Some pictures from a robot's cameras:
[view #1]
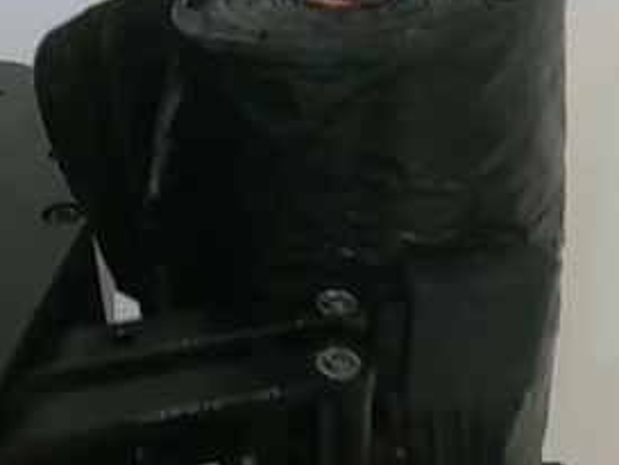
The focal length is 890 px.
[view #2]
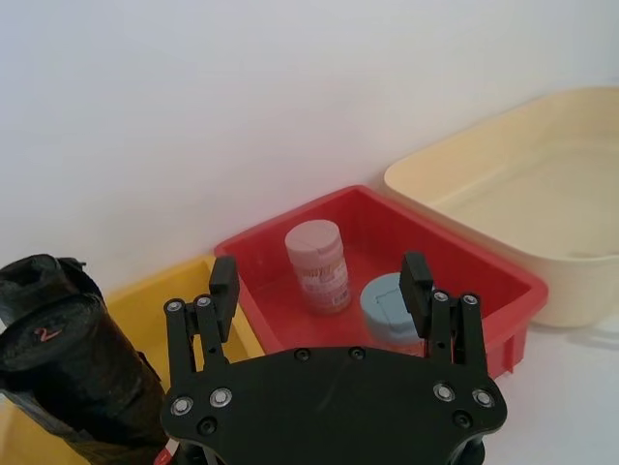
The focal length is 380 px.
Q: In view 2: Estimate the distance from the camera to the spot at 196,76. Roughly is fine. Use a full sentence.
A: In camera coordinates, the spot at 196,76 has a depth of 33 centimeters.
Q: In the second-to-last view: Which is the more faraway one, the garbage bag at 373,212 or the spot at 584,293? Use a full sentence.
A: Of the garbage bag at 373,212 and the spot at 584,293, the one sitting further away is the spot at 584,293.
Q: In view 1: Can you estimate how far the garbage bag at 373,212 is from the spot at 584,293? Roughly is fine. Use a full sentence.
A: The estimated distance from the garbage bag at 373,212 to the spot at 584,293 is 16 centimeters.
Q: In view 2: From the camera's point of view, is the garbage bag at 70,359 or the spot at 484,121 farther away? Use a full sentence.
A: Depth comparison of the spot at 484,121 and the garbage bag at 70,359: the farther is the spot at 484,121.
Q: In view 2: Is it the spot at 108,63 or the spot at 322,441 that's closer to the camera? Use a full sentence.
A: When the spot at 108,63 and the spot at 322,441 are compared by distance to the camera, the closer is the spot at 322,441.
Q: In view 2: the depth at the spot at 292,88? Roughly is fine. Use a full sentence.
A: The spot at 292,88 lies at roughly 38 centimeters from the camera.
